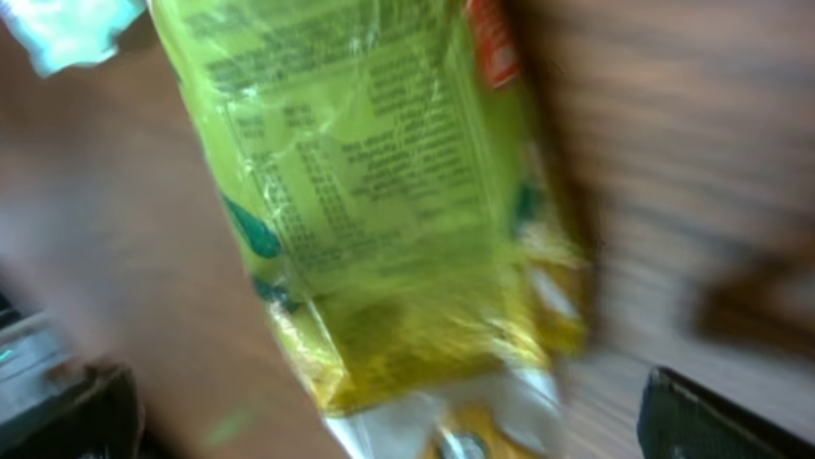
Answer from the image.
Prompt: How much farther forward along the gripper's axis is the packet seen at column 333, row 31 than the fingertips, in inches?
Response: 0.7

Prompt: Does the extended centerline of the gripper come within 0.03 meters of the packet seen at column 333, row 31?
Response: No

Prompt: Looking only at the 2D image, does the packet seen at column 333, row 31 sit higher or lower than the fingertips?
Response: Higher

